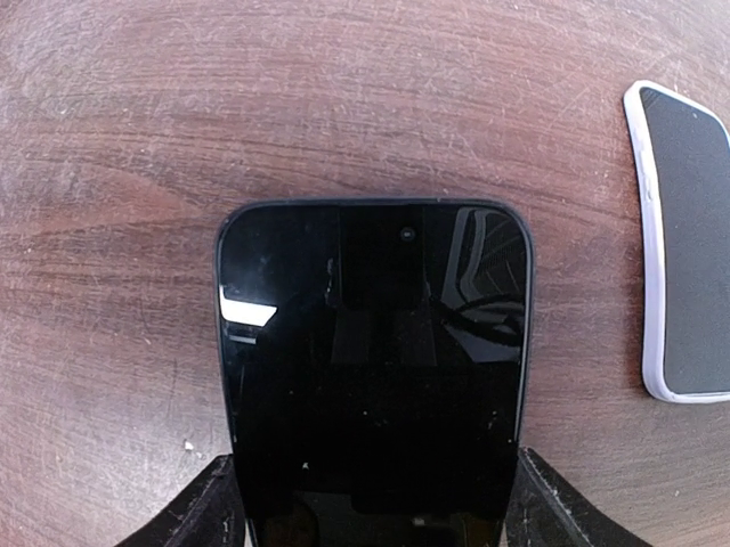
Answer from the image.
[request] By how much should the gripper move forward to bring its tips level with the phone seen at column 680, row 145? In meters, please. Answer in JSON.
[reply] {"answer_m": 0.087}
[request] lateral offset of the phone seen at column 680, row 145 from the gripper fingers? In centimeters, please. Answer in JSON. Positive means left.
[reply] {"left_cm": -14.6}
